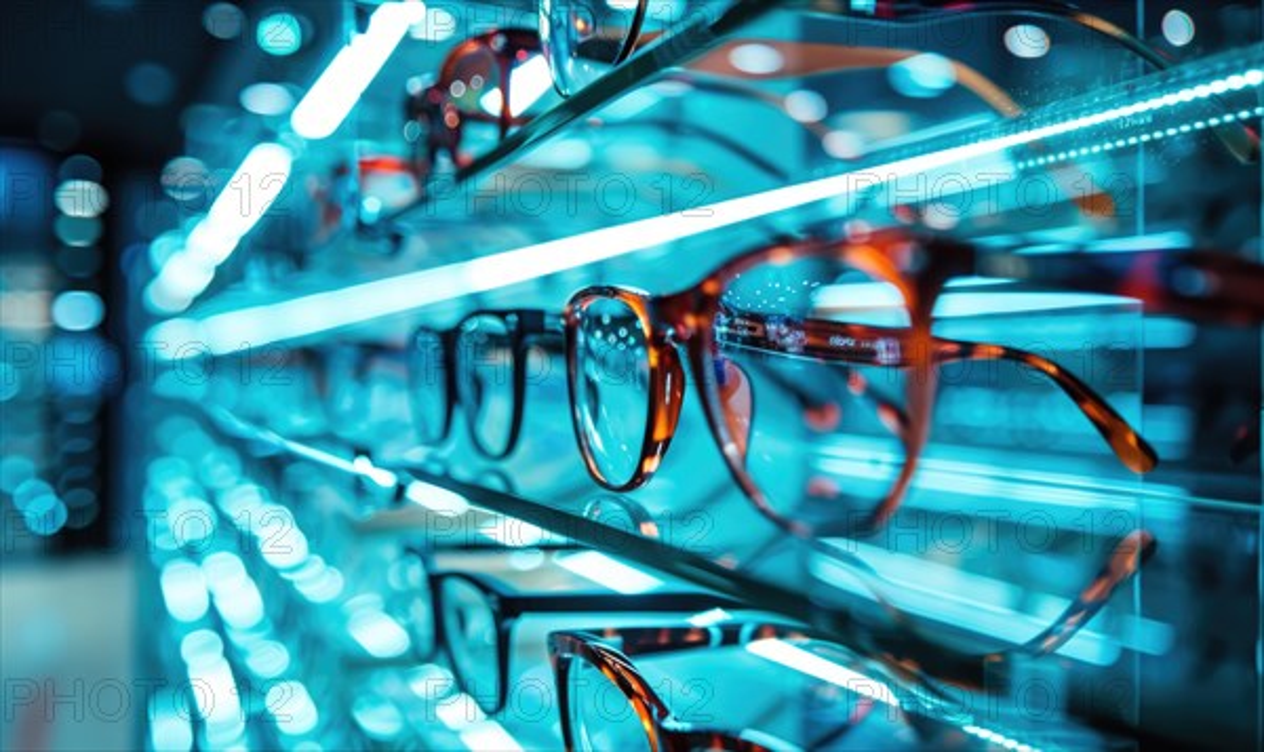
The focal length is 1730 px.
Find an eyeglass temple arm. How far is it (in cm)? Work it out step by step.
Location: (940, 352)
Edges: (734, 319), (1155, 453)
Span in the image = sqrt((1155 - 734)^2 + (453 - 319)^2) = 442 px
Actual span ≈ 10.2 cm
Distance = focal length * actual span / span in the image = 1730 * 10.2 / 442 = 39.9 cm
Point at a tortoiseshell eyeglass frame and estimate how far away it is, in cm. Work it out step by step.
Location: (818, 338)
Edges: (569, 354), (1147, 443)
Span in the image = sqrt((1147 - 569)^2 + (443 - 354)^2) = 585 px
Actual span ≈ 13.7 cm
Distance = focal length * actual span / span in the image = 1730 * 13.7 / 585 = 40.5 cm
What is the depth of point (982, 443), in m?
0.436
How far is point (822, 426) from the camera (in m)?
0.479
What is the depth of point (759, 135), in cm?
57.3
